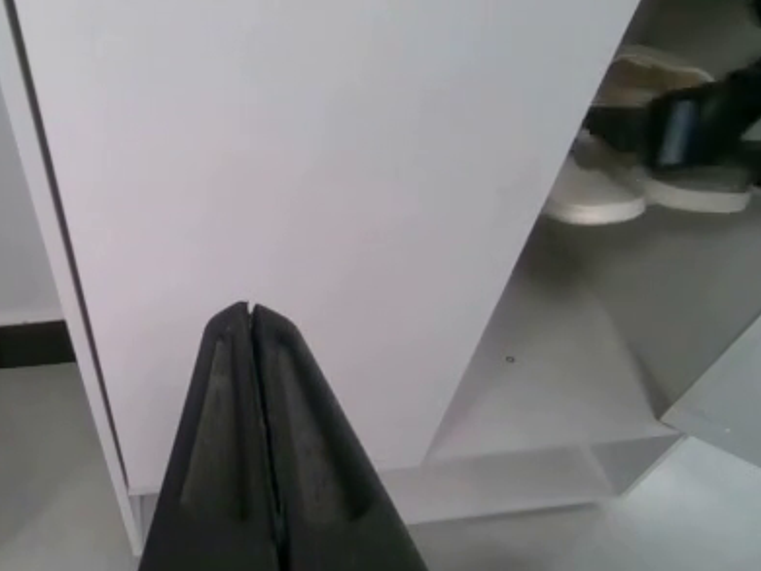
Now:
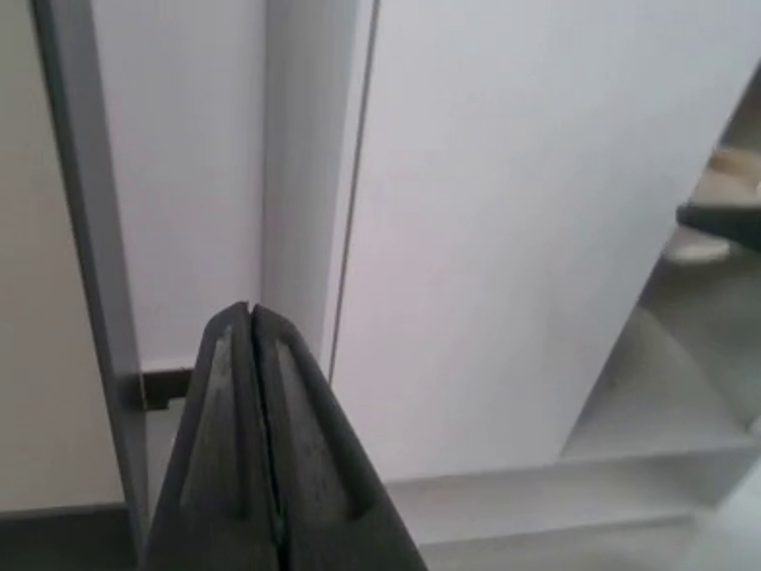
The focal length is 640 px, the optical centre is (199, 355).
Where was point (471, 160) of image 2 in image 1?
[221, 98]
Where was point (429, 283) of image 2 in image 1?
[205, 269]
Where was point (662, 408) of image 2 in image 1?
[566, 390]
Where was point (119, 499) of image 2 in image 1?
out of view
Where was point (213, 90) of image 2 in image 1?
out of view
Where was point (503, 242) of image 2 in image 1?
[299, 215]
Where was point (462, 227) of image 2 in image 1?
[232, 194]
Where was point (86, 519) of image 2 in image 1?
out of view
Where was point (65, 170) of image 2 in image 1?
out of view
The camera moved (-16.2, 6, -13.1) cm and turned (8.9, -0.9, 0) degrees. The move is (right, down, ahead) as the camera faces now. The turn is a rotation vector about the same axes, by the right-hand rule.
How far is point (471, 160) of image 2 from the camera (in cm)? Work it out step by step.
Same point in image 1: (221, 98)
Lens distortion: small
Without the rotation = (221, 98) rotated by (-8.9, 0.9, 0) degrees = (230, 207)
Parallax in x = 230 - 471 = -241 px
Pixels from centre = 230 - 199 = 31 px
Depth = (focal length * move right - pixels from centre * move ahead) / parallax = (640 * (-16.2) - 31 * (-13.1)) / (-241) = (-10368 - (-406.1)) / (-241) = -9961.9 / (-241) = 41.3 cm
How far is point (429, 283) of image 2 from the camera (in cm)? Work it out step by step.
Same point in image 1: (205, 269)
Lens distortion: small
Without the rotation = (205, 269) rotated by (-8.9, 0.9, 0) degrees = (215, 369)
Parallax in x = 215 - 429 = -214 px
Pixels from centre = 215 - 199 = 16 px
Depth = (focal length * move right - pixels from centre * move ahead) / parallax = (640 * (-16.2) - 16 * (-13.1)) / (-214) = (-10368 - (-209.6)) / (-214) = -10158.4 / (-214) = 47.5 cm
